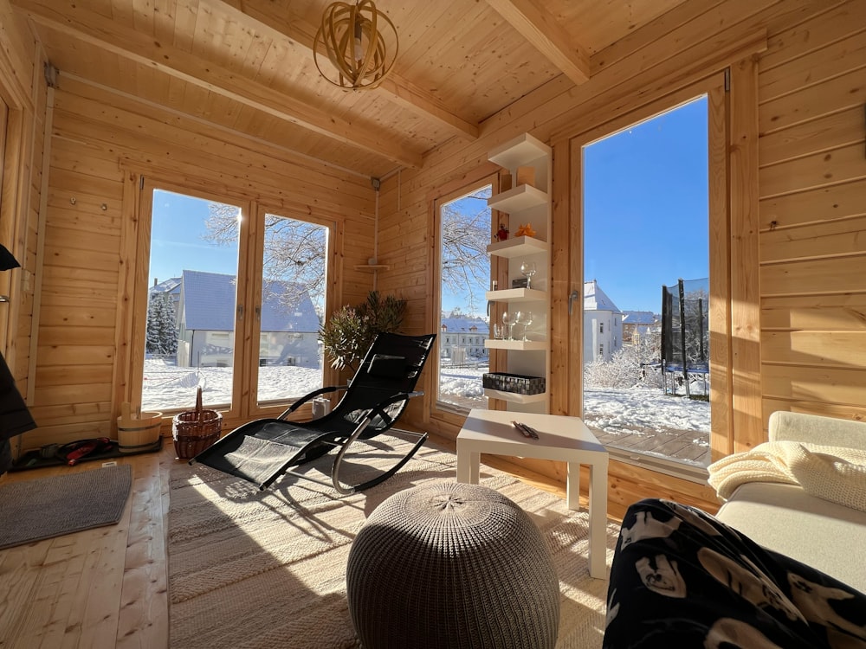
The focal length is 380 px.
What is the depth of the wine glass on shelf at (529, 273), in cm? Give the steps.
Edge pixels: (526, 262), (530, 288)
Physical size ≈ 20.2 cm
Size in the image = √((530 - 526)² + (288 - 262)²) = 26 px
Depth = focal length · physical size / size in the image = 380 · 20.2 / 26 = 295.2 cm
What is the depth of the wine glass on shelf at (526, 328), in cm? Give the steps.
Edge pixels: (529, 311), (526, 341)
Physical size ≈ 23.6 cm
Size in the image = √((529 - 526)² + (341 - 311)²) = 30 px
Depth = focal length · physical size / size in the image = 380 · 23.6 / 30 = 298.9 cm
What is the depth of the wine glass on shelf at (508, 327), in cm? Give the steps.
Edge pixels: (506, 311), (509, 340)
Physical size ≈ 23.2 cm
Size in the image = √((509 - 506)² + (340 - 311)²) = 29 px
Depth = focal length · physical size / size in the image = 380 · 23.2 / 29 = 304.0 cm
